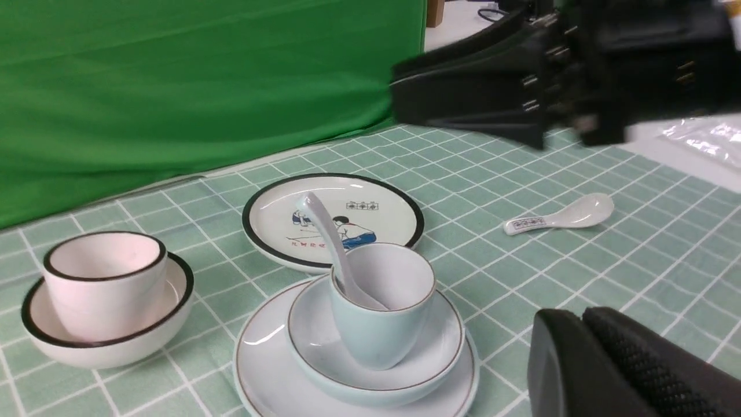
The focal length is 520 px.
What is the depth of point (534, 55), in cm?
22.9
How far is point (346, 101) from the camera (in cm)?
78.0
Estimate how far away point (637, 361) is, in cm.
9.3
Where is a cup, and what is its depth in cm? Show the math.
Position in the image: (392, 271)
Opposite edges: (382, 242), (382, 369)
Size in the image = 369 − 242 = 127 px
Actual size ≈ 9.2 cm
Distance = focal length × actual size ÷ size in the image = 520 × 9.2 ÷ 127 = 37.7 cm
